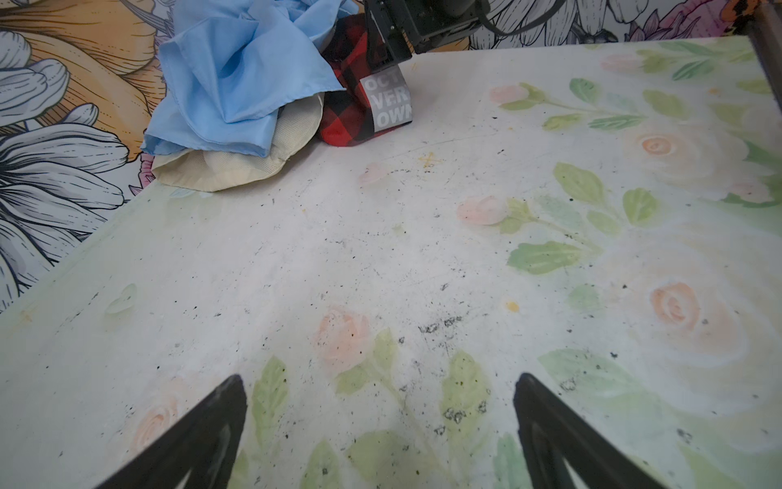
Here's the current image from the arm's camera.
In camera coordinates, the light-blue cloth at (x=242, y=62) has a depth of thirty-four centimetres.
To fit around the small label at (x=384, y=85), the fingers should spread five centimetres.
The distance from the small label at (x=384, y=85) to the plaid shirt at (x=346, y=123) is six centimetres.
